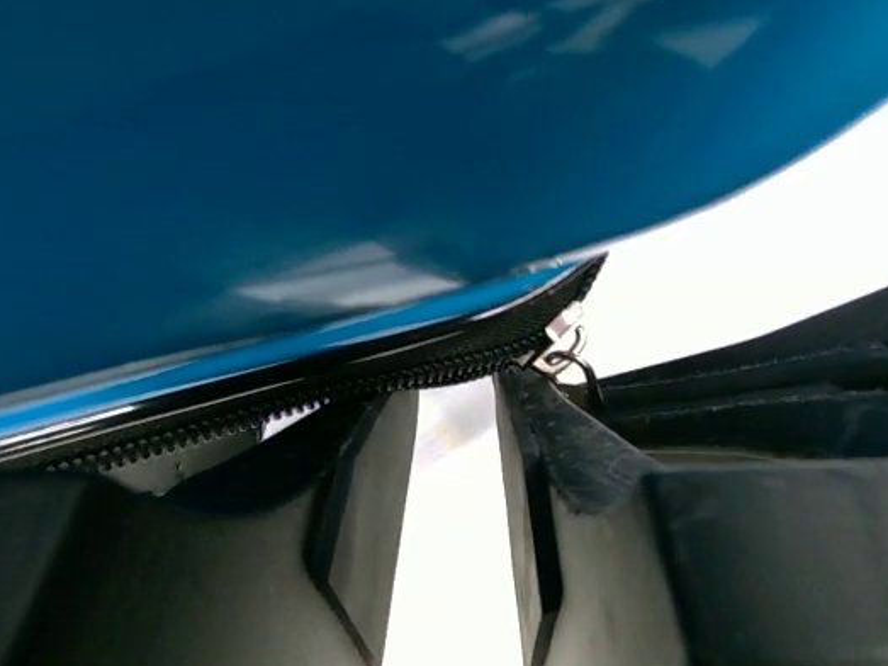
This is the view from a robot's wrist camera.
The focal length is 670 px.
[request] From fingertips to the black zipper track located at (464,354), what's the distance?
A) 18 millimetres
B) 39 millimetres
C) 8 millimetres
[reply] B
